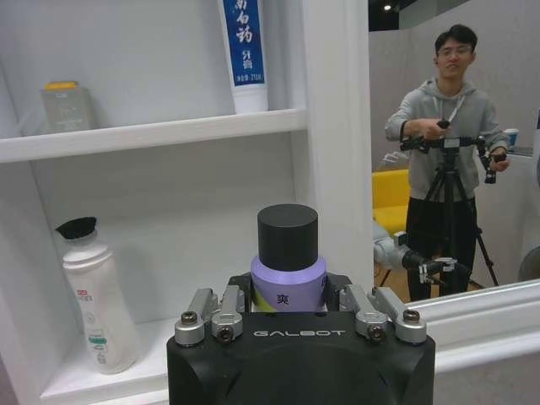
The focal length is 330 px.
1. Camera-wise, the small jar located at [68, 105] or the spot at pixel [246, 178], which is closer?
The small jar located at [68, 105]
2. Camera-wise, the spot at pixel [261, 175] or the blue-and-white tube located at [245, 51], which is closer?
The blue-and-white tube located at [245, 51]
3. Camera-wise, the black cap located at [78, 228] or the spot at pixel [202, 184], which is closer?
The black cap located at [78, 228]
4. Looking at this photo, what's the depth of the spot at pixel [245, 104]?
31.4 centimetres
5. I need the actual distance from the small jar located at [68, 105] to the black cap located at [78, 228], not the on-screen one.
11.2 centimetres
6. What distance separates the spot at pixel [461, 314] from the camera?
32.4 centimetres
7. Any idea how far the blue-and-white tube located at [245, 51] is from the spot at pixel [221, 38]?
4.6 centimetres
8. What distance separates the spot at pixel [279, 12] from the camera?
31.0 centimetres
